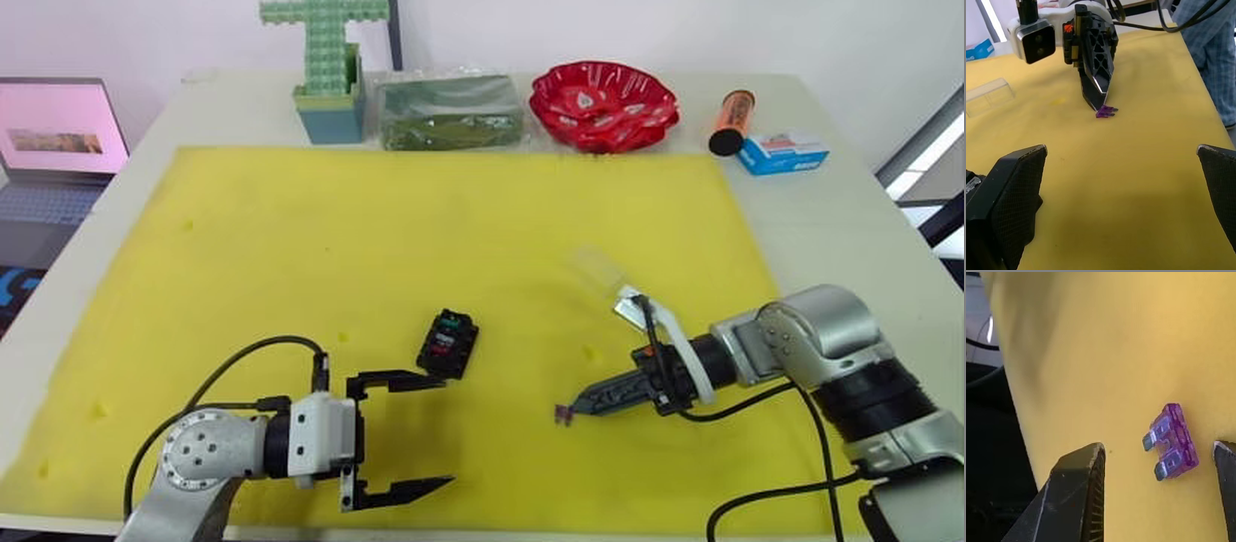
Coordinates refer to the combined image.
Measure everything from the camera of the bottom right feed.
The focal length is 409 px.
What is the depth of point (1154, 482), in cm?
12.6
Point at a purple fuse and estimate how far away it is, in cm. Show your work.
Location: (1170, 443)
Edge pixels: (1158, 415), (1179, 475)
Apparent size = √((1179 - 1158)² + (475 - 415)²) = 64 px
Physical size ≈ 1.7 cm
Depth = focal length × physical size / apparent size = 409 × 1.7 / 64 = 10.9 cm
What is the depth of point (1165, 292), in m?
0.12
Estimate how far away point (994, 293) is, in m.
0.29
